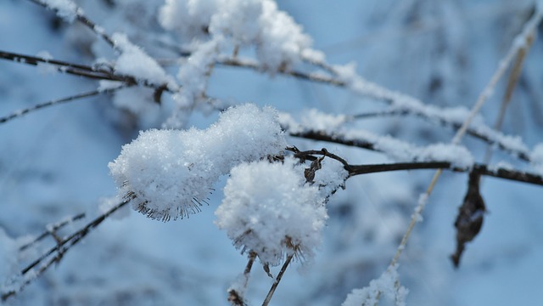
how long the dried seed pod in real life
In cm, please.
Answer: 3 centimetres
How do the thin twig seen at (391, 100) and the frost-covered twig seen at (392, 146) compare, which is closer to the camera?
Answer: the frost-covered twig
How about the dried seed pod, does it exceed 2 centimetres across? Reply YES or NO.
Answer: NO
